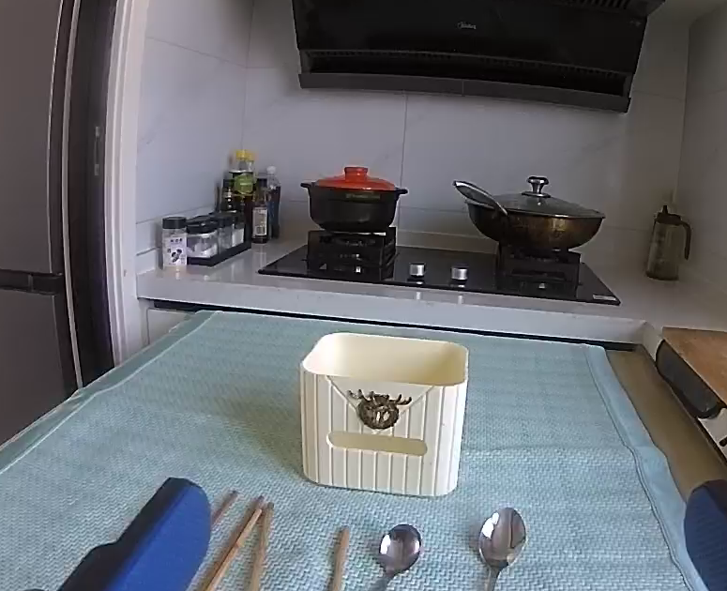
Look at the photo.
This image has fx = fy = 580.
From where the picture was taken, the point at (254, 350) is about 94.4 centimeters away.
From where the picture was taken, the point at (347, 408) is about 54.0 centimeters away.
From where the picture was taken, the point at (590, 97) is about 134.0 centimeters away.
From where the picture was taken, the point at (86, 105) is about 101.9 centimeters away.
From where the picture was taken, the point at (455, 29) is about 130.0 centimeters away.
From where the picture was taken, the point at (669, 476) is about 56.8 centimeters away.
